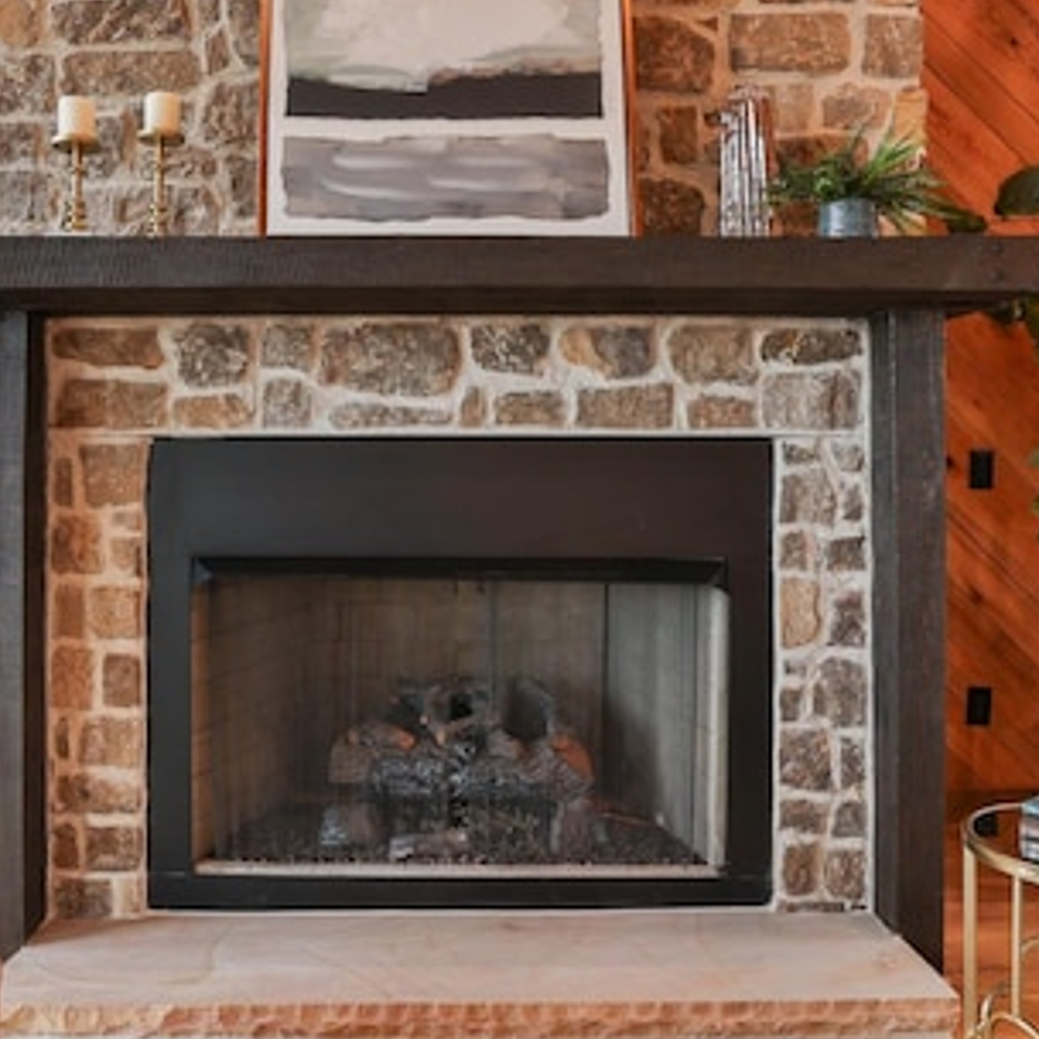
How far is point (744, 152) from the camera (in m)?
2.56
